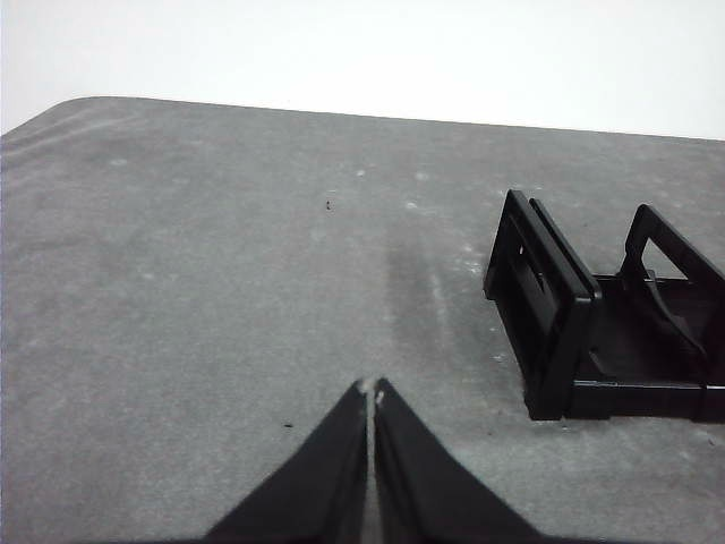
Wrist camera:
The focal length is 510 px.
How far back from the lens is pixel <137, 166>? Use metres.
0.509 m from the camera.

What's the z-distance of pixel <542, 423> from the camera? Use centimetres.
The camera is 26.8 cm from pixel <542, 423>.

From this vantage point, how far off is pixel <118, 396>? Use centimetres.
Around 26.3 cm.

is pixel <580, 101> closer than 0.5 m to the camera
no

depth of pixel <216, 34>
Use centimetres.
Around 64.9 cm.

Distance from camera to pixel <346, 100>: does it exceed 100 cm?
no

